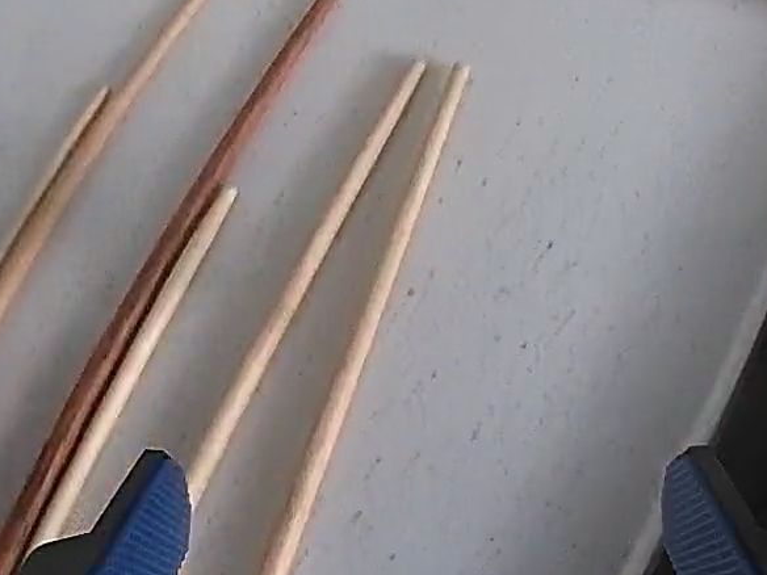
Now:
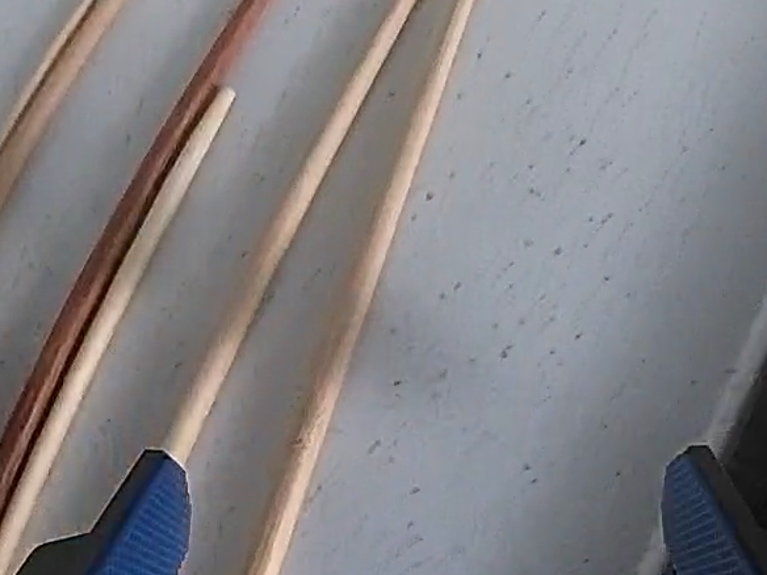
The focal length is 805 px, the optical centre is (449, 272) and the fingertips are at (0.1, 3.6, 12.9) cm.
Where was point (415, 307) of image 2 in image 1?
[396, 394]
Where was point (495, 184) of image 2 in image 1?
[471, 282]
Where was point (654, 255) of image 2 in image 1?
[614, 348]
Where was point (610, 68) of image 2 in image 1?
[579, 175]
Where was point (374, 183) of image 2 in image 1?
[362, 279]
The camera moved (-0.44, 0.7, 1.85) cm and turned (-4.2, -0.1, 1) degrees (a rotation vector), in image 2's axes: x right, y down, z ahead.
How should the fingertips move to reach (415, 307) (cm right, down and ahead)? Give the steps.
Match in image 1: (396, 394)
Lens distortion: small
With the camera's turn undone = (396, 394) rotated by (4.2, 0.1, -1) degrees = (399, 335)
Disparity in y = 335 - 307 = 28 px
Pixels from centre = 335 - 272 = 63 px
Depth = (focal length · move down - pixels from centre · move ahead) / disparity = (805 · 0.7 - 63 · 1.85) / 28 = (563.5 - 116.55) / 28 = 446.95 / 28 = 16.0 cm
Right of the camera = (x - centre x) · depth / focal length = (415 - 449) · 16.0 / 805 = -0.7 cm
Down from the camera = (y - centre y) · depth / focal length = (307 - 272) · 16.0 / 805 = 0.7 cm
From the fingertips = (right, down, depth) - fingertips = (-0.7, 0.7, 16.0) - (0.1, 3.6, 12.9) = (-0.8, -2.9, 3.1) cm
Between the fingers? no
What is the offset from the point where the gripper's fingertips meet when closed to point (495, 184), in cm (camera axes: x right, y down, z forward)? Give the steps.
Match in image 1: (471, 282)
Lens distortion: small
With the camera's turn undone = (471, 282) rotated by (4.2, 0.1, -1) degrees = (472, 223)
Disparity in y = 223 - 184 = 39 px
Pixels from centre = 223 - 272 = -49 px
Depth = (focal length · move down - pixels from centre · move ahead) / disparity = (805 · 0.7 - (-49) · 1.85) / 39 = (563.5 - (-90.65)) / 39 = 654.15 / 39 = 16.8 cm
Right of the camera = (x - centre x) · depth / focal length = (495 - 449) · 16.8 / 805 = 1.0 cm
Down from the camera = (y - centre y) · depth / focal length = (184 - 272) · 16.8 / 805 = -1.8 cm
From the fingertips = (right, down, depth) - fingertips = (1.0, -1.8, 16.8) - (0.1, 3.6, 12.9) = (0.9, -5.4, 3.9) cm
Between the fingers? no
